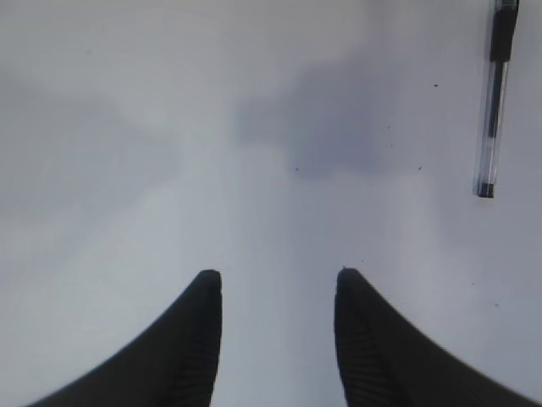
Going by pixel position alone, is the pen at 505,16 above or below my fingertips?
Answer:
The pen at 505,16 appears above the fingertips in the 2D image.
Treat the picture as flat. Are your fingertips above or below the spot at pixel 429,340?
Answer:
The fingertips appear above the spot at pixel 429,340 in the picture.
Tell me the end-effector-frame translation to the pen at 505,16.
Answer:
It's 0.138 metres to the right, 0.079 metres up and 0.174 metres forward.
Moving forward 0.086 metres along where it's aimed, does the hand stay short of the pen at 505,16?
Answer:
yes
